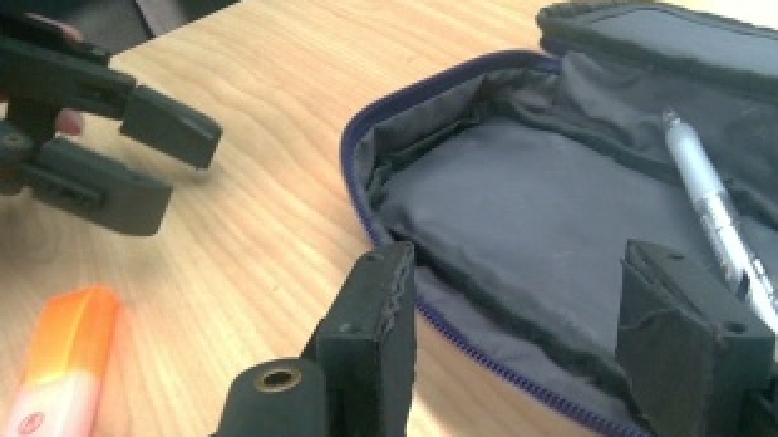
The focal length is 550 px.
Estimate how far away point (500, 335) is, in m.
0.167
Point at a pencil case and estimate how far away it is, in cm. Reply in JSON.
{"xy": [508, 167], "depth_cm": 23.1}
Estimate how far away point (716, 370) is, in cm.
7.1
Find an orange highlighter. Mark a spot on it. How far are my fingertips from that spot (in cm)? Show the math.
Where the fingertips would meet: at (516, 285), depth ≈ 11.2 cm
Orange highlighter: at (51, 418), depth ≈ 17.3 cm
Ahead = object depth - fingertip depth = 17.3 - 11.2 = 6.1 cm
Right of the fingertips ≈ -14.4 cm
Down from the fingertips ≈ 4.6 cm
Straight-line distance = √(ahead² + right² + down²) = √(6.1² + (-14.4)² + 4.6²) = 16.3 cm
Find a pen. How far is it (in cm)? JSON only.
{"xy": [749, 282], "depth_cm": 16.8}
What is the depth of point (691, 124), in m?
0.221
